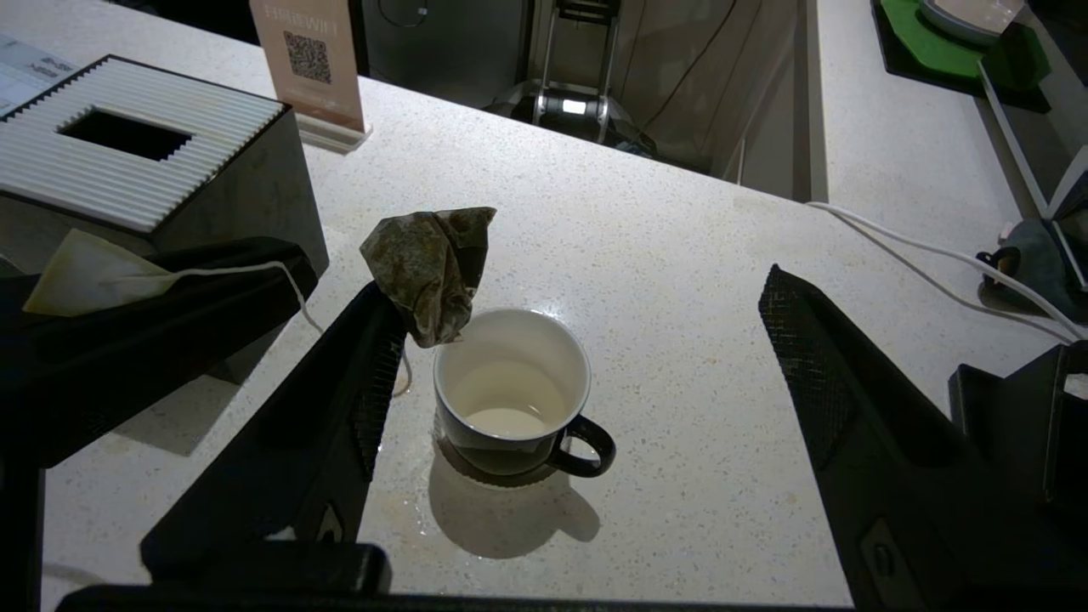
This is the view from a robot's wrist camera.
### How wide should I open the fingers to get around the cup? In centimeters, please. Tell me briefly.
The width of the cup is 9.1 cm.

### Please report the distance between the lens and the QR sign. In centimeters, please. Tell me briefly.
In this image, the depth of the QR sign is roughly 50.7 cm.

